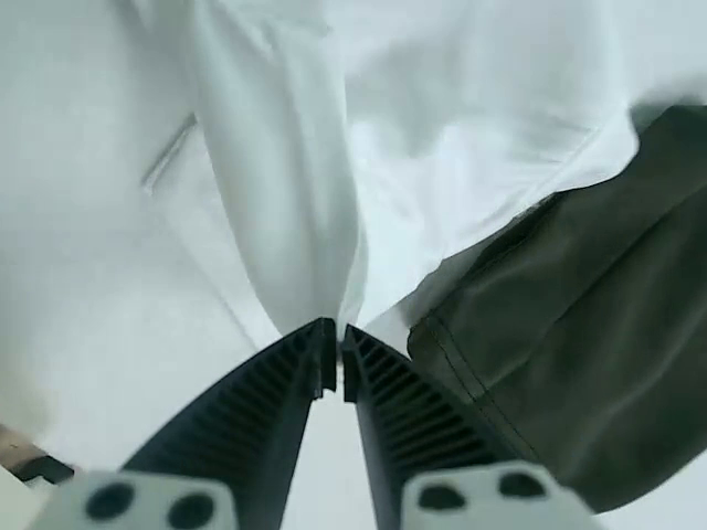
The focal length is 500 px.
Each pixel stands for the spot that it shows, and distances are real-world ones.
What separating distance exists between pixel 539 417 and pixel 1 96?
0.243m

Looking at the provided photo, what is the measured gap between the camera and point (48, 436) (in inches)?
8.09

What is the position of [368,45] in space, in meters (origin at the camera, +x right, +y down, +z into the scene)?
(0.002, -0.080, 0.182)

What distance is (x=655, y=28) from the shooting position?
0.201 meters

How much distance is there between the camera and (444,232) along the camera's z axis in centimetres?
19.2

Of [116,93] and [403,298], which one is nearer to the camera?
[116,93]

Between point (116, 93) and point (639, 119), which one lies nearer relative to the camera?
point (116, 93)

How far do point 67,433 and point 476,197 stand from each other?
0.630 ft

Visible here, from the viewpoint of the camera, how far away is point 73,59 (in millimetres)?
172

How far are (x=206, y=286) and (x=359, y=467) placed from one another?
11.2 centimetres

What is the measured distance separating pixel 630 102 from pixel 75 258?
9.06 inches

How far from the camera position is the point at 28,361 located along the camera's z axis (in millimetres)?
196

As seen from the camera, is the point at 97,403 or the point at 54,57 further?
the point at 97,403

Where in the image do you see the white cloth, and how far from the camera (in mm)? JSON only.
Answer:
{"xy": [442, 110], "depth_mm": 187}

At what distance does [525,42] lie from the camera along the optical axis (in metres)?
0.191

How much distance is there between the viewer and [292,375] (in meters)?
0.109

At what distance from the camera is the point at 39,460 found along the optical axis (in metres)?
0.207

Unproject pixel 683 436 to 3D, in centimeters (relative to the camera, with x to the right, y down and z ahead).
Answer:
(15.2, 8.2, 23.7)
